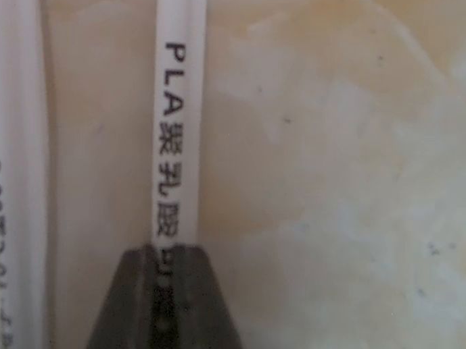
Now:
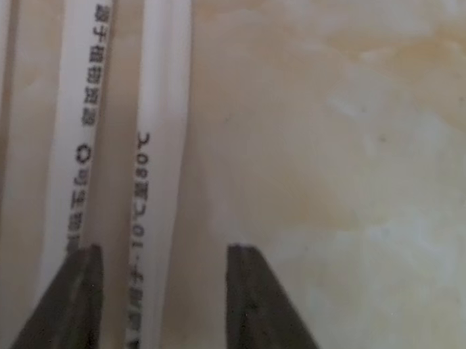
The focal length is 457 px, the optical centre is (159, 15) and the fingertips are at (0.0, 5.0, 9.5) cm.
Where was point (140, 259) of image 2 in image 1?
[5, 301]
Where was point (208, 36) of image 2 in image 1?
[67, 39]
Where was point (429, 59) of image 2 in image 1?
[334, 18]
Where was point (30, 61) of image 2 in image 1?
out of view
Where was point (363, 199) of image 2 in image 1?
[271, 193]
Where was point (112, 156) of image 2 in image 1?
out of view
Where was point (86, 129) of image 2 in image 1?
out of view
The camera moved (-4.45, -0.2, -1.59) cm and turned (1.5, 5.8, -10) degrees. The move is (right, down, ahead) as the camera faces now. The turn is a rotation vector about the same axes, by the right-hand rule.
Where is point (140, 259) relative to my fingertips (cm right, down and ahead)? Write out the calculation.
Same point in image 1: (5, 301)
Lens distortion: small
Without the rotation = (5, 301) rotated by (-1.5, -5.8, 10) degrees = (-104, 294)
Disparity in x = -104 - 140 = -244 px
Pixels from centre = -104 - 159 = -263 px
Depth = (focal length × move right - pixels from centre × move ahead) / disparity = (457 × (-4.45) - (-263) × (-1.59)) / (-244) = (-2033.65 - 418.17) / (-244) = -2451.82 / (-244) = 10.0 cm
Right of the camera ≈ -0.4 cm
Down from the camera ≈ 5.0 cm
From the fingertips = (right, down, depth) - fingertips = (-0.4, 5.0, 10.0) - (0.0, 5.0, 9.5) = (-0.4, 0.0, 0.5) cm
Would the fingertips close on that exact spot? yes
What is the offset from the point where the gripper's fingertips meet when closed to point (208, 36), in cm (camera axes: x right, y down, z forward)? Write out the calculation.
Same point in image 1: (67, 39)
Lens distortion: small
Without the rotation = (67, 39) rotated by (-1.5, -5.8, 10) degrees = (14, 31)
Disparity in x = 14 - 208 = -194 px
Pixels from centre = 14 - 159 = -145 px
Depth = (focal length × move right - pixels from centre × move ahead) / disparity = (457 × (-4.45) - (-145) × (-1.59)) / (-194) = (-2033.65 - 230.55) / (-194) = -2264.2 / (-194) = 11.7 cm
Right of the camera = (x - centre x) × depth / focal length = (208 - 159) × 11.7 / 457 = 1.3 cm
Down from the camera = (y - centre y) × depth / focal length = (36 - 15) × 11.7 / 457 = 0.5 cm
From the fingertips = (right, down, depth) - fingertips = (1.3, 0.5, 11.7) - (0.0, 5.0, 9.5) = (1.3, -4.5, 2.2) cm
Would the fingertips close on that exact spot? no
